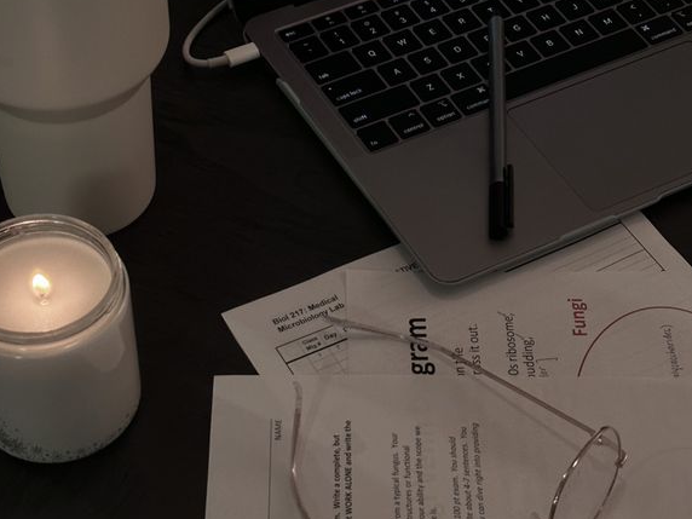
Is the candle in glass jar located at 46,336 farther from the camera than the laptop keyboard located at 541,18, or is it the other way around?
The laptop keyboard.

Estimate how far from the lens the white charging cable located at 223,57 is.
About 109.5cm.

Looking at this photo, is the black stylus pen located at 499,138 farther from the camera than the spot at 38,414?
Yes.

